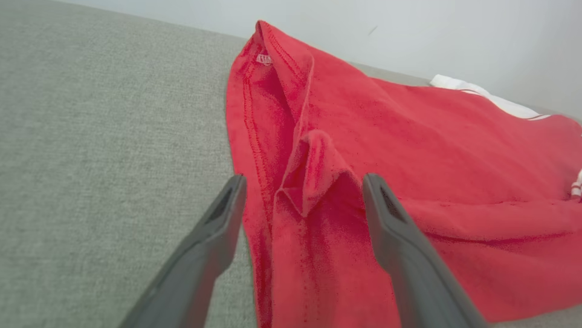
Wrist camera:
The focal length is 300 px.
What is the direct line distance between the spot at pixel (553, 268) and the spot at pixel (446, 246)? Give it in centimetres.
About 7.6 centimetres, straight-line.
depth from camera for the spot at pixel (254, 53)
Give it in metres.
It's 0.232 metres away.
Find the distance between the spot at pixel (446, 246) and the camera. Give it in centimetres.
Close to 16.3 centimetres.
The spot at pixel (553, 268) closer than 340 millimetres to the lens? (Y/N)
Y.
